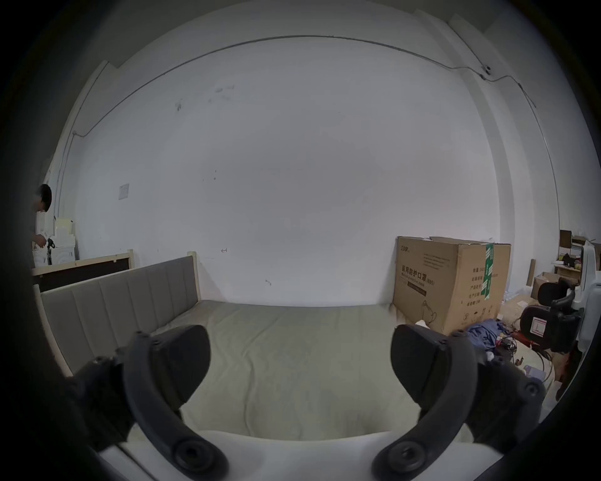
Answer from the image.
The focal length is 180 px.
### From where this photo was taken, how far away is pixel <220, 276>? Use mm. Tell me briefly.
Along the camera's viewing axis, pixel <220, 276> is 1243 millimetres out.

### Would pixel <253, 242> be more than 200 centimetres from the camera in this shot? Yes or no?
no

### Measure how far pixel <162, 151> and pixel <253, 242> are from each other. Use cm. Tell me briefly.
The straight-line distance between pixel <162, 151> and pixel <253, 242> is 130 centimetres.

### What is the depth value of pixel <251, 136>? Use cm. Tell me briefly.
Pixel <251, 136> is at a depth of 116 centimetres.

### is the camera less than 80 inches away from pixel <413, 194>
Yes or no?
yes

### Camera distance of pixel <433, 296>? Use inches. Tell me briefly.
The estimated depth of pixel <433, 296> from the camera is 28 inches.

